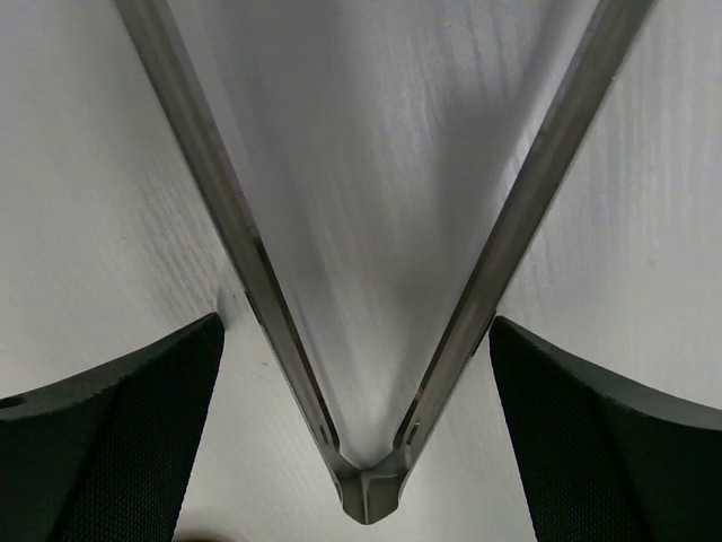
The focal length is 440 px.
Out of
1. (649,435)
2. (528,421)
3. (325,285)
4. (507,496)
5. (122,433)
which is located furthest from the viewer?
(507,496)

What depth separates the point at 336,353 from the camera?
15.6 cm

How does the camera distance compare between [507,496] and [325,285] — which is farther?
[507,496]

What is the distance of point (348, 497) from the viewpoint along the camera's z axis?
0.190 meters

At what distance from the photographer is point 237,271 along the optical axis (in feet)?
0.457

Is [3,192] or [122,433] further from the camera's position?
[3,192]

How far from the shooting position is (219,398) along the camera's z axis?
0.167 m

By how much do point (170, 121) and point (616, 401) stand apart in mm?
122

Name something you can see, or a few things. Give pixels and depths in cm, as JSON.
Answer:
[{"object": "tabletop", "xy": [79, 168], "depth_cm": 12.2}]

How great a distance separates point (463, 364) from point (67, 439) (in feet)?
0.400

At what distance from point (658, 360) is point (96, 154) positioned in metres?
0.196

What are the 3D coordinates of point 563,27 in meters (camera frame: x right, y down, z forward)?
(0.049, -0.059, 0.106)

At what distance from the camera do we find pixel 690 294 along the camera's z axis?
0.145m

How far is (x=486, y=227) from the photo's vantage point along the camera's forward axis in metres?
0.133

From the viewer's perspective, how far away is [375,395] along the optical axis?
0.167 m

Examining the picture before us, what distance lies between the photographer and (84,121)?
0.380 feet

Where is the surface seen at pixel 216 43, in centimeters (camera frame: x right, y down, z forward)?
(-3.6, -5.5, 10.7)

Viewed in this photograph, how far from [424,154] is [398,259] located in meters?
0.033
